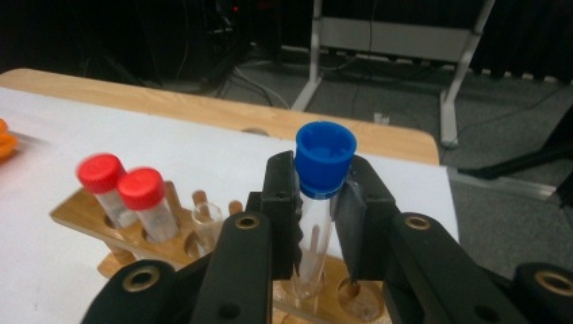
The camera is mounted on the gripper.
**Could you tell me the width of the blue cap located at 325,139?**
The blue cap located at 325,139: about 0.015 meters.

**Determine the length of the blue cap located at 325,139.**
0.021 meters.

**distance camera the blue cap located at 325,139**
I'd say 0.085 meters.

